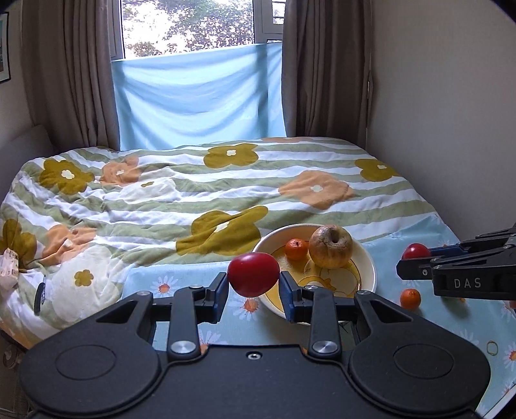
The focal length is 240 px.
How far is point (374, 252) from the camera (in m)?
0.412
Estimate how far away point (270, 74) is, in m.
1.329
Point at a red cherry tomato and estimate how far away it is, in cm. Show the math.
Position in the image: (253, 274)
Edge pixels: (250, 253), (257, 296)
Span in the image = sqrt((257 - 250)^2 + (296 - 253)^2) = 44 px
Real span: about 2.7 cm
Depth = focal length * real span / span in the image = 240 * 2.7 / 44 = 14.7 cm
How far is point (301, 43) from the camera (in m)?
1.091
